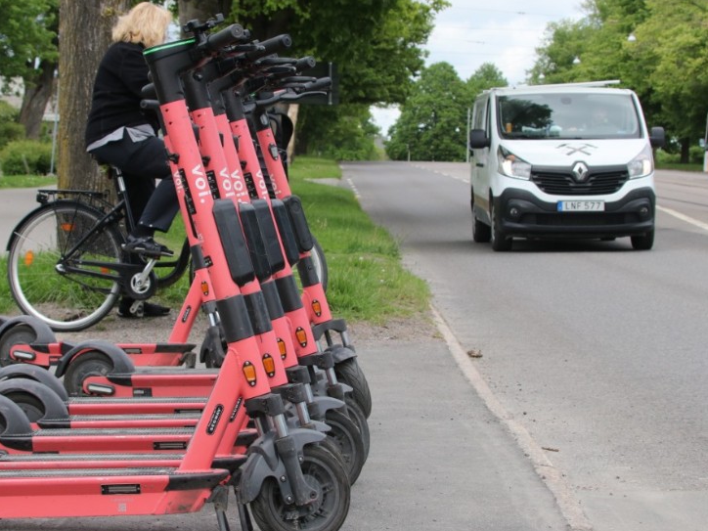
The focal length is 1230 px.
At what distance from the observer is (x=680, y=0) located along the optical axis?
75.7m

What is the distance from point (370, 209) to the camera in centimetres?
2655

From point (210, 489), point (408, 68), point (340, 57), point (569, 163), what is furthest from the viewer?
point (408, 68)

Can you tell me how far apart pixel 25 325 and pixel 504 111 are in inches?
445

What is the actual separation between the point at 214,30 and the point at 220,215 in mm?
17196

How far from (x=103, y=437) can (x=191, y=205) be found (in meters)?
1.00

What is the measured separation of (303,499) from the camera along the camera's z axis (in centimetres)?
406

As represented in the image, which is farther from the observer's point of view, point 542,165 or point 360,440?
point 542,165

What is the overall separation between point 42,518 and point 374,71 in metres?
48.4

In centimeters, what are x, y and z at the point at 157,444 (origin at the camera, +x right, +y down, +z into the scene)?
(-77, 70, 478)

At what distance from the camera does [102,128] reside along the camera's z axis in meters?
7.65

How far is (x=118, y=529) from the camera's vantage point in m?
4.41

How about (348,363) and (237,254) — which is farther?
(348,363)

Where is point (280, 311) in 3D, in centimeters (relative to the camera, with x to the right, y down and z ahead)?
(-27, 17, 448)

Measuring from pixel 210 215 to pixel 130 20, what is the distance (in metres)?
3.60

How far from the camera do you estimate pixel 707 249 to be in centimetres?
1640

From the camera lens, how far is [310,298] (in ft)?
19.4

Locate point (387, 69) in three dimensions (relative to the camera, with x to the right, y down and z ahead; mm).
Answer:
(1533, -8909, 56088)

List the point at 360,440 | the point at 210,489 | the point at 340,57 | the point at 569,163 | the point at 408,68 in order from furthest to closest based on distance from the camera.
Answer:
the point at 408,68 → the point at 340,57 → the point at 569,163 → the point at 360,440 → the point at 210,489

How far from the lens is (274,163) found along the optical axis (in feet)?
20.3

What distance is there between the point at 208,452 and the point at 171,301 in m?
4.99

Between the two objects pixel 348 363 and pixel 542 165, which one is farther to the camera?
pixel 542 165

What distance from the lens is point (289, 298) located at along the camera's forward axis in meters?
5.04
